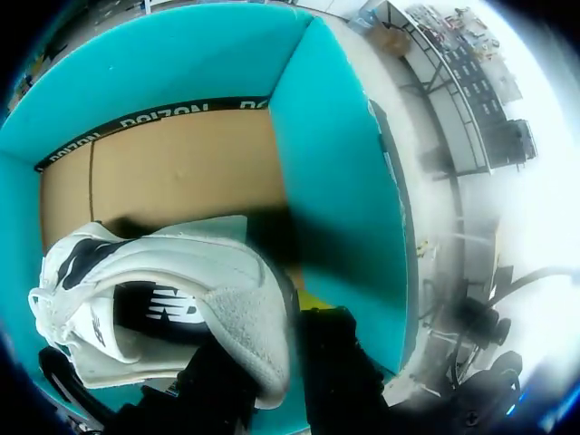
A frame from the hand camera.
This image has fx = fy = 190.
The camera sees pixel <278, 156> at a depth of 0.223 m.
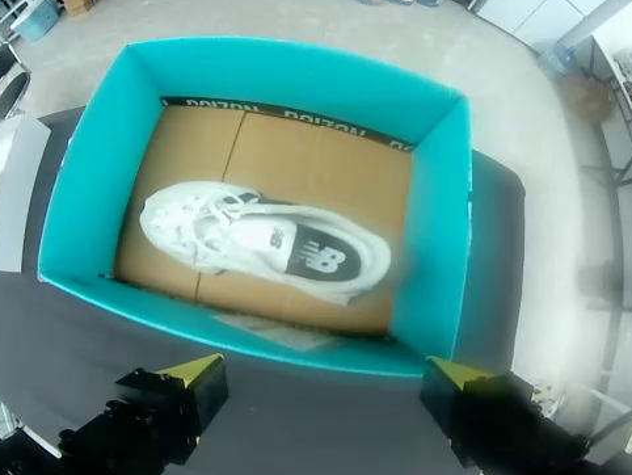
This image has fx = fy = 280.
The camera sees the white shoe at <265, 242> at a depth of 0.257 m.
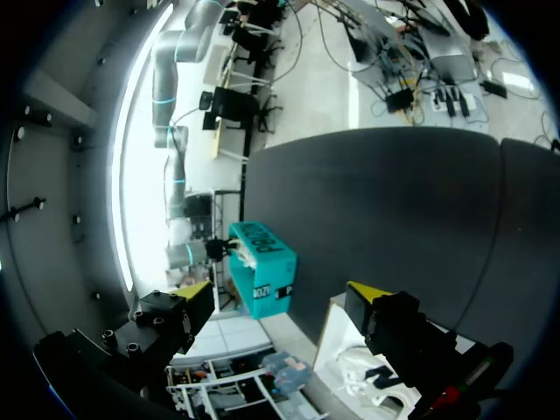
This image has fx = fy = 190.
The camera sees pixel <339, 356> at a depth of 0.367 m.
